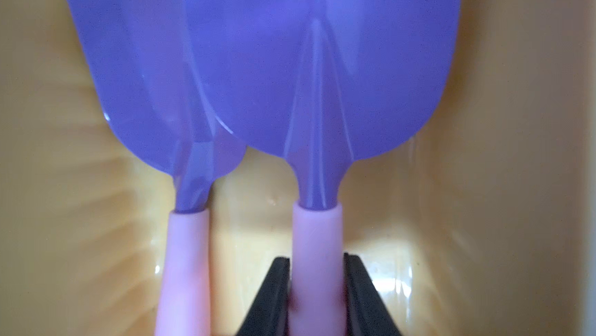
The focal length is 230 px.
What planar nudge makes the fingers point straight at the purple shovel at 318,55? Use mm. left by 1, then up by 77
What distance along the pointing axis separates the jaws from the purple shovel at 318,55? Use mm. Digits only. 16
